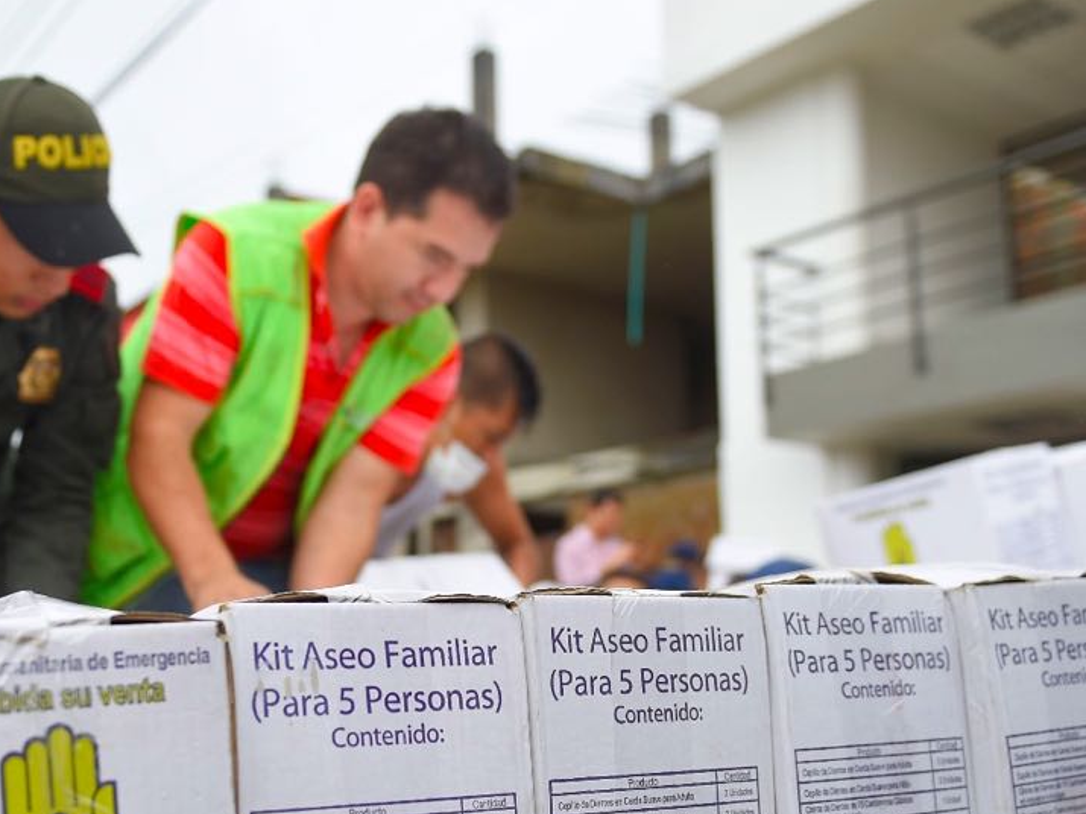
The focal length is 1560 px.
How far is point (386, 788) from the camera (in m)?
1.278
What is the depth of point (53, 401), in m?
2.084
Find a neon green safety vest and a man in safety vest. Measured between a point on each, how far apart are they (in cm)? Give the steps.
Neon green safety vest: at (251, 392), depth: about 217.4 cm
Man in safety vest: at (295, 374), depth: about 217.2 cm
Difference in the image plane: about 6.4 cm
Depth difference = 217.4 - 217.2 = 0.2 cm
Straight-line distance = sqrt(difference in the image plane^2 + depth difference^2) = sqrt(6.4^2 + 0.2^2) = 6.4 cm
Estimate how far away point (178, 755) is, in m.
1.202
